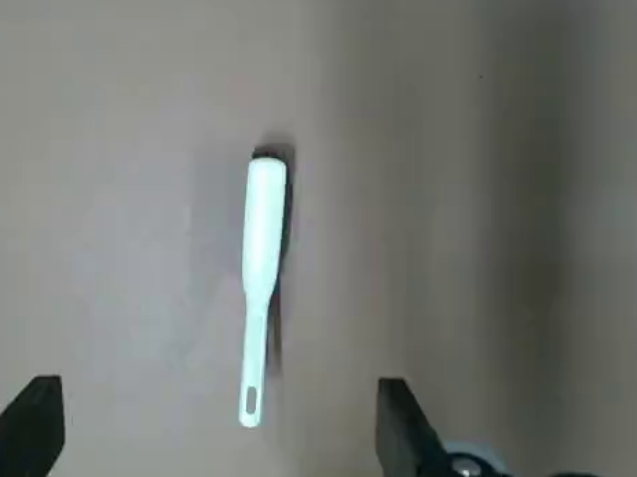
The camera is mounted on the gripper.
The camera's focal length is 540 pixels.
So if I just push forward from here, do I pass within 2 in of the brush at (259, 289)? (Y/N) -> N
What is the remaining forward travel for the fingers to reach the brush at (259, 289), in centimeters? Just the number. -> 39.7
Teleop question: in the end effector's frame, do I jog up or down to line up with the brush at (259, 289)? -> down
